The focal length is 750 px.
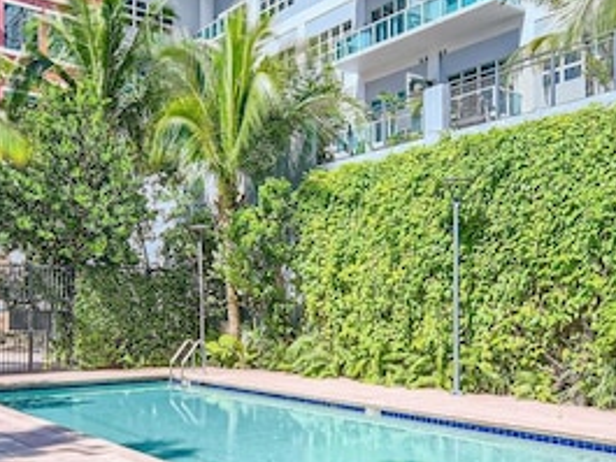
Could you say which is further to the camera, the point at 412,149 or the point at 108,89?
the point at 108,89

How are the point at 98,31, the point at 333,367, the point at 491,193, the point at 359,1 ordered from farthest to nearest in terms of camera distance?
the point at 359,1
the point at 98,31
the point at 333,367
the point at 491,193

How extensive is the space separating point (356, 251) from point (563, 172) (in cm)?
464

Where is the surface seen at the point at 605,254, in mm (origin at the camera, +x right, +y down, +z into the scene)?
(4256, 366, 10915)

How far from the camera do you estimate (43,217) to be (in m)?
16.5

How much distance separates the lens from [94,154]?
1684 centimetres

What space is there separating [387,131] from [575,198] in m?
7.47

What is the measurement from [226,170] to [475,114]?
5456 millimetres

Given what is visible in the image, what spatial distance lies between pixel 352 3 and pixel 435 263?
16.5 meters

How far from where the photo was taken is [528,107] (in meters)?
15.9

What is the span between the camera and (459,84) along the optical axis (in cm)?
2231

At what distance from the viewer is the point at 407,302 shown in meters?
13.8

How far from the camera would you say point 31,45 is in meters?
18.4

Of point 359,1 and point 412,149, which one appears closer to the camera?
point 412,149

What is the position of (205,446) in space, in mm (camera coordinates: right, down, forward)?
(-1405, 2973, 10038)

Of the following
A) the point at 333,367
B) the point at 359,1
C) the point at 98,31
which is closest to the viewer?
the point at 333,367

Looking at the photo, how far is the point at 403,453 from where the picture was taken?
9.17 meters

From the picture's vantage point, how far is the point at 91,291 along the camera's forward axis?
1693 cm

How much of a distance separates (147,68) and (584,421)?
43.2ft

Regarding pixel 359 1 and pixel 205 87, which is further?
pixel 359 1

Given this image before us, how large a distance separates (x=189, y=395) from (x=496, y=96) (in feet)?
29.1

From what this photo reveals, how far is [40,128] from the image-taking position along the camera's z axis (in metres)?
16.7

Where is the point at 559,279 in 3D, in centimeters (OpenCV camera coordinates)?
(379, 77, 1147)
